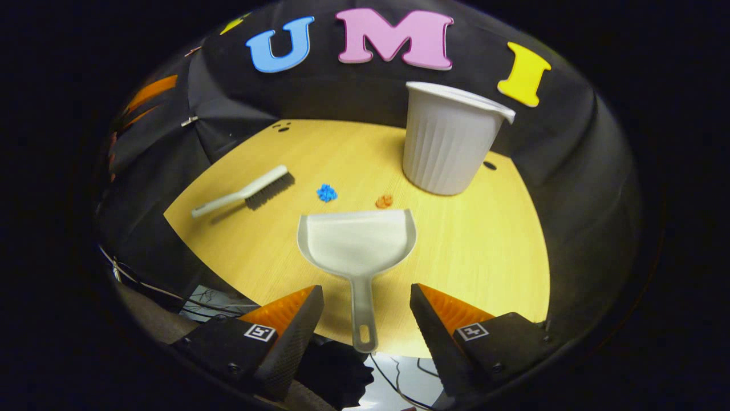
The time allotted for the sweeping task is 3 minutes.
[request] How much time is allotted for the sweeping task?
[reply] The time allotted for the sweeping task is 3 minutes.
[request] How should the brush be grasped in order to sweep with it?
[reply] Grasp the brush by its handle, keeping the bristles facing down toward the table.
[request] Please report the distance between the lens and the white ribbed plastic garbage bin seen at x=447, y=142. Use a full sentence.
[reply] Seen from the camera, the white ribbed plastic garbage bin seen at x=447, y=142 lies at a depth of 29 cm.
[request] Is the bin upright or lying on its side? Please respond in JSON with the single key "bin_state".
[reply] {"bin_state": "upright"}
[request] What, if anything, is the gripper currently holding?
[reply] Nothing.
